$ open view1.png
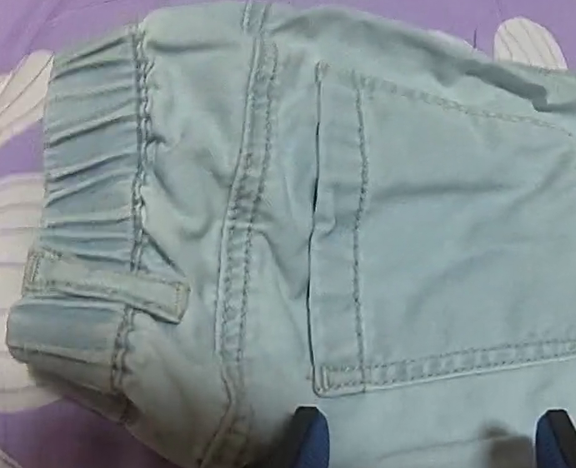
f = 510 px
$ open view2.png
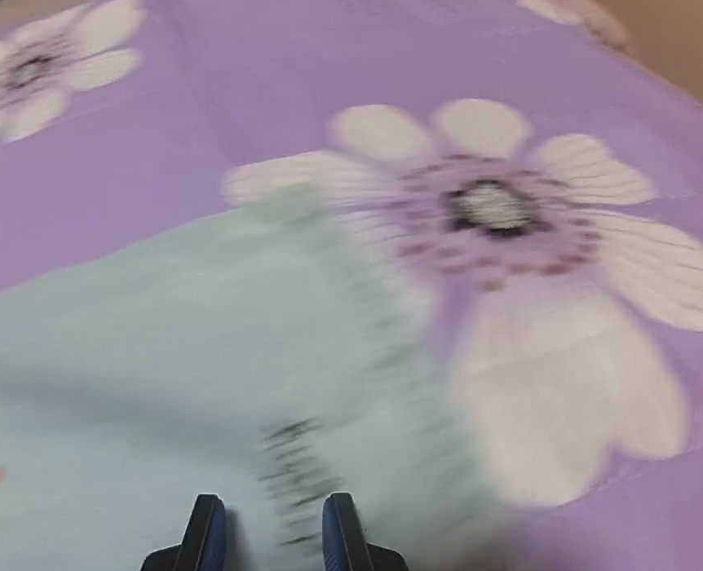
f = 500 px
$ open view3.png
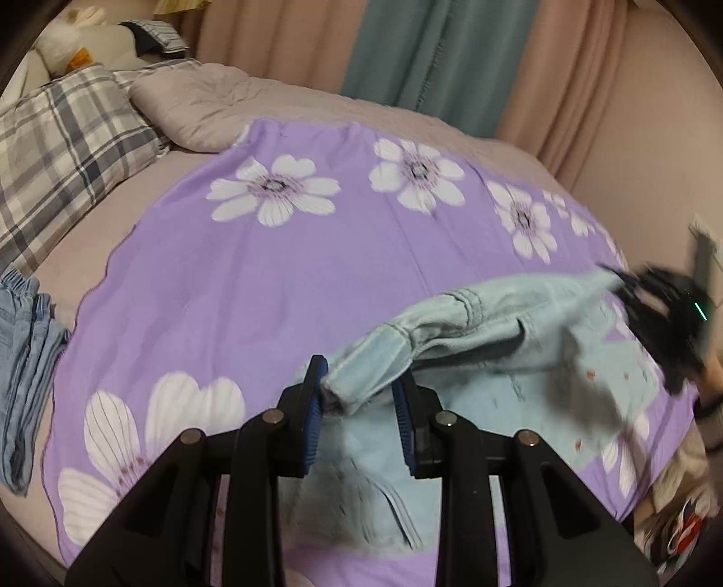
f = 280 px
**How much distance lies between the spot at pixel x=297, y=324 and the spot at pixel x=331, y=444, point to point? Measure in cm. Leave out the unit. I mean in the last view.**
12.4

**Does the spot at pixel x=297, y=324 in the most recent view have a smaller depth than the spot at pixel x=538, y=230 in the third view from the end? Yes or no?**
no

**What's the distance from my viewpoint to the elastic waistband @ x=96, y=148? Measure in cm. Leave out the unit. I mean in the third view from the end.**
13.3

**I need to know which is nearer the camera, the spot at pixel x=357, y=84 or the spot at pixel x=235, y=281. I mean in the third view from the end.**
spot at pixel x=235, y=281

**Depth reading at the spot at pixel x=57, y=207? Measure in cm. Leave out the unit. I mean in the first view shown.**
13.1

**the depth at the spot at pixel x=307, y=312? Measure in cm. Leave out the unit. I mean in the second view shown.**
15.7

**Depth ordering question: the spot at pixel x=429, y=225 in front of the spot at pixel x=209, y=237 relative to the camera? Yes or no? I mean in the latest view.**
no

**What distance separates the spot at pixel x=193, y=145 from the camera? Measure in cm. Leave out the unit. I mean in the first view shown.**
13.8

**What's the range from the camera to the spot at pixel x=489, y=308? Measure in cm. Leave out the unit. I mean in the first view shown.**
14.0

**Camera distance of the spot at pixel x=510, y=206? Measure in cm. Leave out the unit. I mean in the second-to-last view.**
22.3

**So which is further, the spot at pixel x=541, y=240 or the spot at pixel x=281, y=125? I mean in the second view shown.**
spot at pixel x=281, y=125

